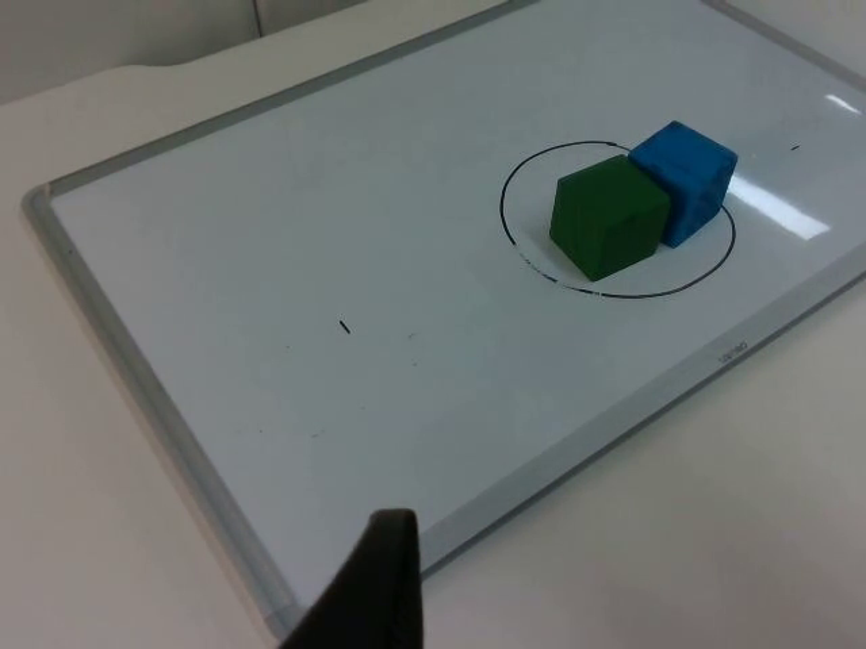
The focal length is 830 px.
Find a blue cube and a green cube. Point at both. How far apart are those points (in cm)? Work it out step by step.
Blue cube: pixel (690, 165), depth: about 51.0 cm
Green cube: pixel (612, 210), depth: about 48.7 cm
Offset across the image: about 6.1 cm
Depth offset = 51.0 - 48.7 = 2.3 cm
Distance = sqrt(offset across the image^2 + depth offset^2) = sqrt(6.1^2 + 2.3^2) = 6.5 cm
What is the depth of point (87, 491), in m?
0.433
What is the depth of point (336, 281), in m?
0.524
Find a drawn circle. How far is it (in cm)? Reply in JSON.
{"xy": [536, 260], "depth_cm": 53.3}
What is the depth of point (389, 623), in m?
0.086
